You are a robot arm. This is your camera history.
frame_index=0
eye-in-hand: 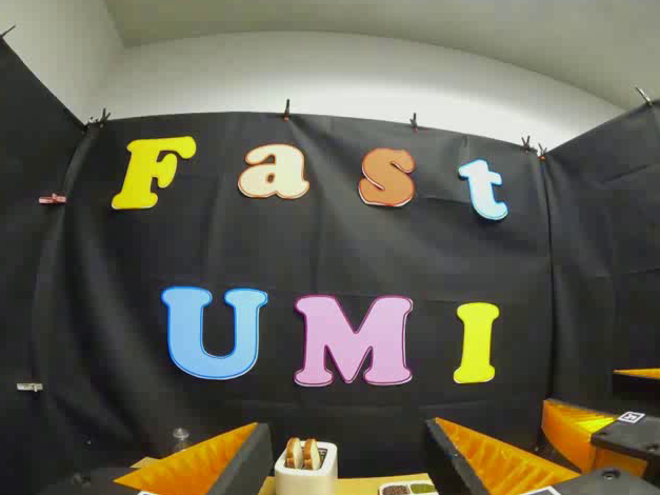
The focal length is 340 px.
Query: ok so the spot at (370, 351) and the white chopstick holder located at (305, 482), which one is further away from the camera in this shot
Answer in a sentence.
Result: The spot at (370, 351) lies farther out.
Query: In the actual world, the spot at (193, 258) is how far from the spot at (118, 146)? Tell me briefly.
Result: Around 70.3 cm, point to point.
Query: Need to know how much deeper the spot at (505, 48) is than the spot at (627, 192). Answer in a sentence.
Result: It's 92.1 cm farther away.
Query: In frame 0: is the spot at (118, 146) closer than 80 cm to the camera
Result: no
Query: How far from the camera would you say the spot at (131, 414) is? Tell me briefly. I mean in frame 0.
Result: Maybe 83.3 cm.
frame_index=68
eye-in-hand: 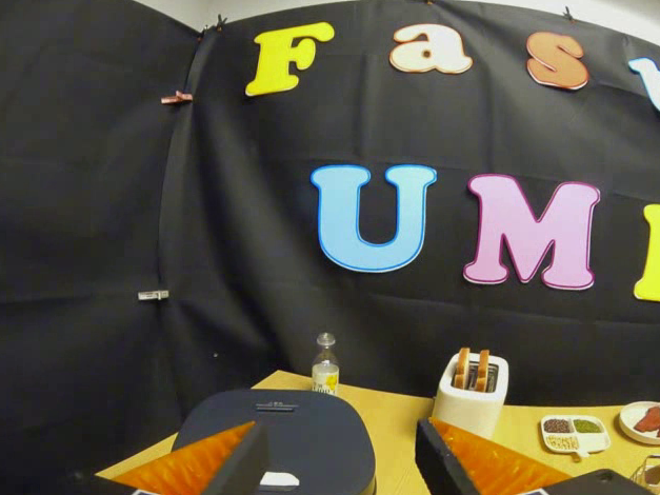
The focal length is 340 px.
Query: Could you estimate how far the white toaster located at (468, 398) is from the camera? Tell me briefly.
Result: Close to 49.5 cm.
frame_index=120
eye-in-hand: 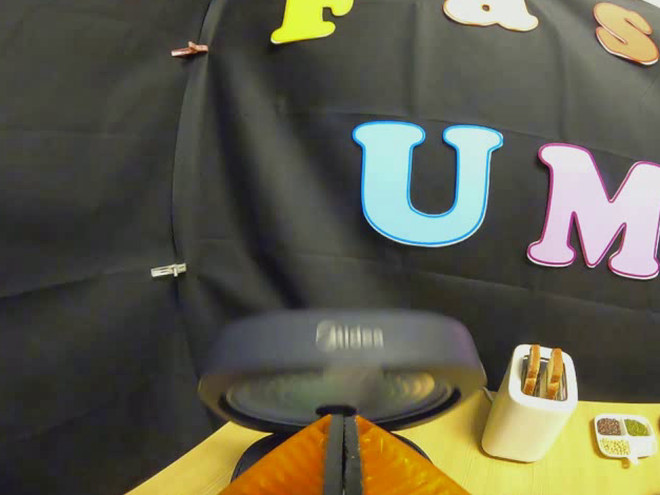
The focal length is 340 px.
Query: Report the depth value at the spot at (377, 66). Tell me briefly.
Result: About 73.2 cm.
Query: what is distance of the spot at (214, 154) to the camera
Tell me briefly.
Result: 91.5 cm from the camera.
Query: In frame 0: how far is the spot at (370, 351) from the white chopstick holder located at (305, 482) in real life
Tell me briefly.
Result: approx 50.5 cm
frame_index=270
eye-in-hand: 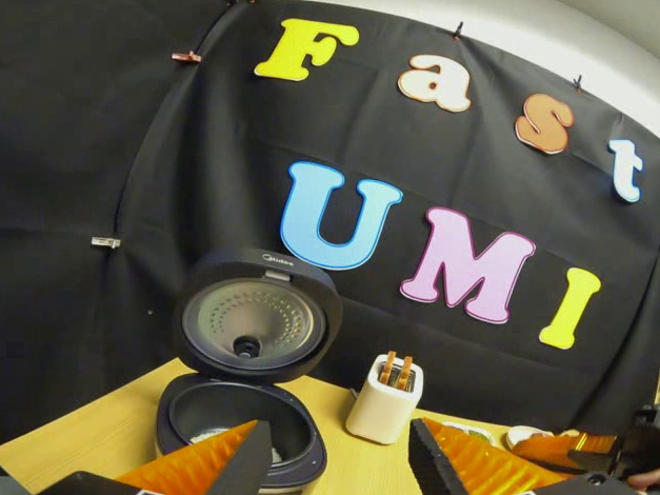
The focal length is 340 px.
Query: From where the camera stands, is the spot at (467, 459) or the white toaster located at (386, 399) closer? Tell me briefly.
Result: The spot at (467, 459).
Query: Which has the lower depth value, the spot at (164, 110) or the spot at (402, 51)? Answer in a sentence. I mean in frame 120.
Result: The spot at (402, 51) is closest.
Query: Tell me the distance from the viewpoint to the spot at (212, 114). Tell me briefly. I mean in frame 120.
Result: Somewhere near 90.9 cm.
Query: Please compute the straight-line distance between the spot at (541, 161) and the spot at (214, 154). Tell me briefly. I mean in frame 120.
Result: roughly 85.3 cm
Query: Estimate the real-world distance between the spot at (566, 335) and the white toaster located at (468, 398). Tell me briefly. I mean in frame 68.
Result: Around 44.7 cm.
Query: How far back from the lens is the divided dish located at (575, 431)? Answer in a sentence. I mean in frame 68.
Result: The depth is 48.9 cm.
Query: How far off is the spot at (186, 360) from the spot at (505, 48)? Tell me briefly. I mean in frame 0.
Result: 265.7 cm
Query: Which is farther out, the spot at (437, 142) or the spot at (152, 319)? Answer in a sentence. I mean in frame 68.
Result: The spot at (152, 319), it's more distant.
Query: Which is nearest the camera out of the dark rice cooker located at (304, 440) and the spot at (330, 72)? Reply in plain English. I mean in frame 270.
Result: The dark rice cooker located at (304, 440), by the look of it.
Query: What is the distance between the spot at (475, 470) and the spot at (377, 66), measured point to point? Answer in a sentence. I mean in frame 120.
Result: My estimate is 99.8 cm.
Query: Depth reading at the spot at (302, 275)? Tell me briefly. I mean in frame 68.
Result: Depth: 95.6 cm.
